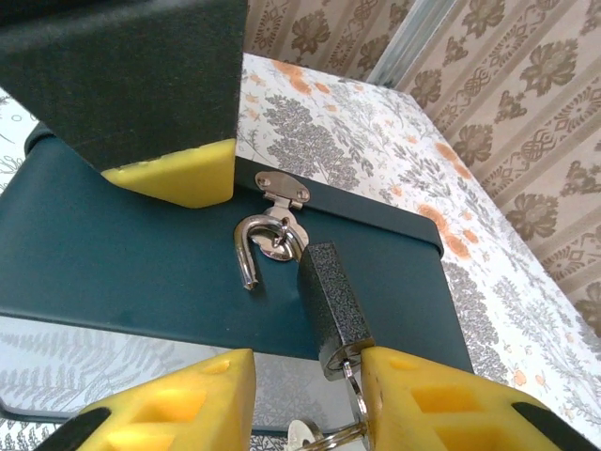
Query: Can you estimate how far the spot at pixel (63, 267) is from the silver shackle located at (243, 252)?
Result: approx. 4.8 cm
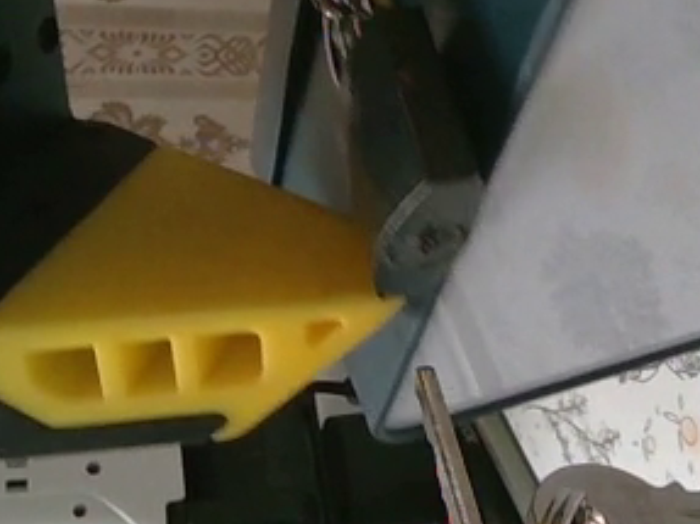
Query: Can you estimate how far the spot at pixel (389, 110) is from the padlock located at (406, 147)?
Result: approx. 0.6 cm
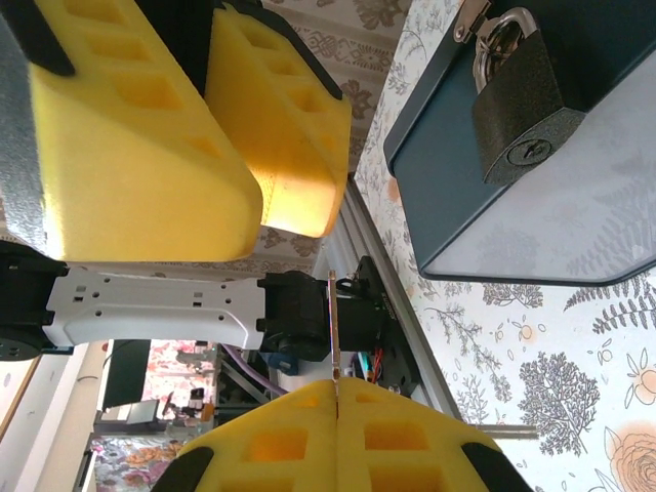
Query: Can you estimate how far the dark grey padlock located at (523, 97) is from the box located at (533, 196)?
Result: approx. 4.1 cm
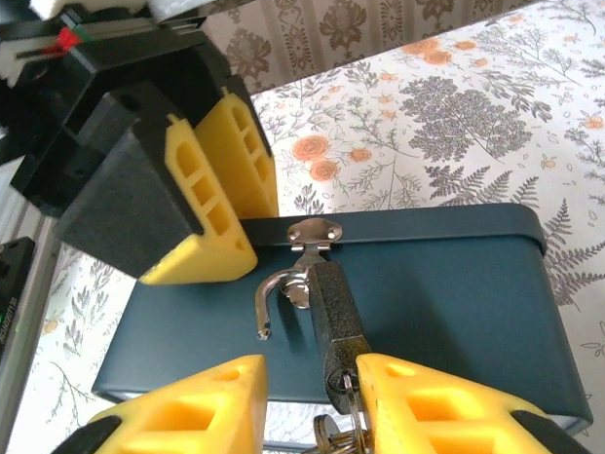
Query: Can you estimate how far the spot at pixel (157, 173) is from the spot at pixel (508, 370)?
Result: approx. 11.6 cm
